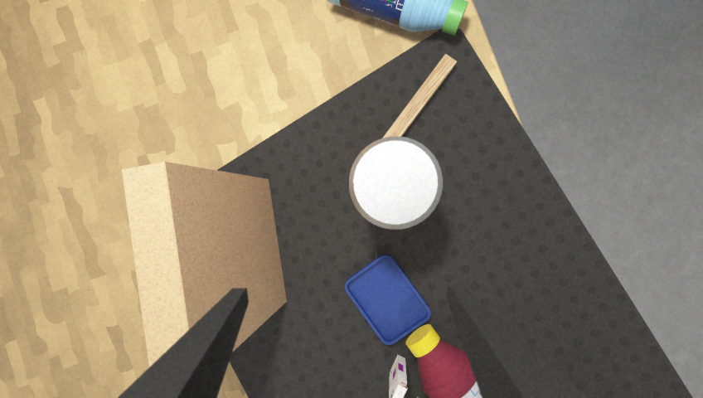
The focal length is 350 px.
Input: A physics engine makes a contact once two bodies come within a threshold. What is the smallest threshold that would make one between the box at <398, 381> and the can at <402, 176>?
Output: 5 in
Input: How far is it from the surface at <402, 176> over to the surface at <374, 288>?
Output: 6 in
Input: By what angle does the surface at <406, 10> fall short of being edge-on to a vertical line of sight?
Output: 43 deg
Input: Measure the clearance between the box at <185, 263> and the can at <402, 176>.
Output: 4 in
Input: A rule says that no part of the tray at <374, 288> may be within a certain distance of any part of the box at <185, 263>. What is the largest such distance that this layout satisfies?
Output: 3 in
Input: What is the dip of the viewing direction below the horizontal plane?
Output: 83 deg
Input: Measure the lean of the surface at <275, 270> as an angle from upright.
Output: 0 deg
